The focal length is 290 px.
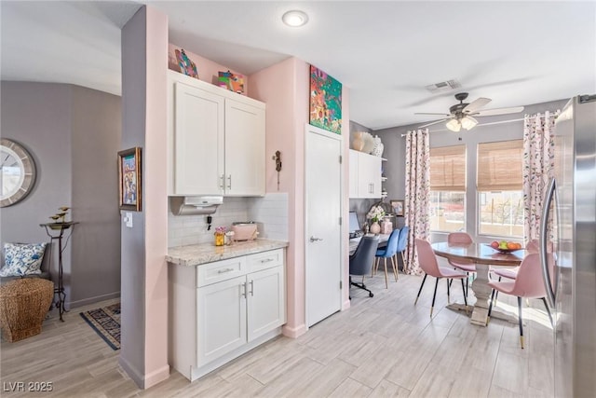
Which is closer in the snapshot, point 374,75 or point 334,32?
point 334,32

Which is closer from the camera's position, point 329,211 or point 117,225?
point 329,211

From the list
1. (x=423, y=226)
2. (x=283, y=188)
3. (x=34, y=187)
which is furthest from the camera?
(x=423, y=226)

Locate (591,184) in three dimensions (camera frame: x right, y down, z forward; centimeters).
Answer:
(119, -6, 116)

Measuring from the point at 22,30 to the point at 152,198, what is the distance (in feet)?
6.05

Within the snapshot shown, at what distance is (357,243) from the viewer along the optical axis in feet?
14.0

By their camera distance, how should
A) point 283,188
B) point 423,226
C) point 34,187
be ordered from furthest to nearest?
point 423,226, point 34,187, point 283,188

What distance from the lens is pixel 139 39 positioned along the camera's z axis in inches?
84.0

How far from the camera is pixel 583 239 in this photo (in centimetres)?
119

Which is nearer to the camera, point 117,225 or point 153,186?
point 153,186

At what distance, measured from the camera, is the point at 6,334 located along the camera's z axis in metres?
2.69

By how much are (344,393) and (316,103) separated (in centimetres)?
261

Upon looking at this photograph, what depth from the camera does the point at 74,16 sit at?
215cm

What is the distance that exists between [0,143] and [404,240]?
5.59m

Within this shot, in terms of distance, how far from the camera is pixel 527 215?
13.5ft

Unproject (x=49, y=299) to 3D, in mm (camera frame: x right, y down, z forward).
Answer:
(-2518, 1020, 2893)

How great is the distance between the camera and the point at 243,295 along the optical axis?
7.89 ft

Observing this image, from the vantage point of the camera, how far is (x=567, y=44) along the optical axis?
101 inches

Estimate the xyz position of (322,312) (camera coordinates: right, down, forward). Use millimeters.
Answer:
(273, 1257, 3154)

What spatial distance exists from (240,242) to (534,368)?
2.64m

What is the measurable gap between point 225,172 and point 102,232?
7.49 ft

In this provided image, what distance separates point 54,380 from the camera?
6.93 ft

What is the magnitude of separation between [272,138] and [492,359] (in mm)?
2805
